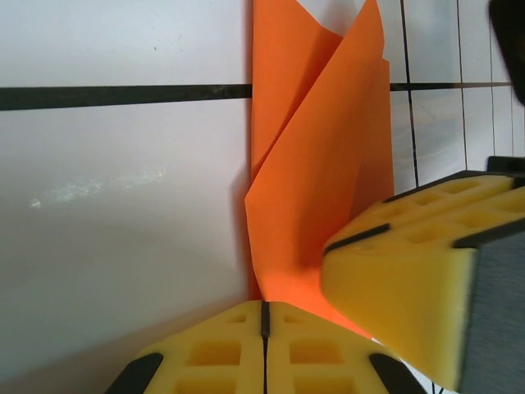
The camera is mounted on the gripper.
With 20 mm more along my pointing direction, would I still be short of the orange sheet seen at (321, 149)?
Answer:
Yes
Tell me the horizontal and vertical moves to align the end effector with the orange sheet seen at (321, 149). Roughly is fine.
Answer:
Right by 20 mm, then up by 37 mm
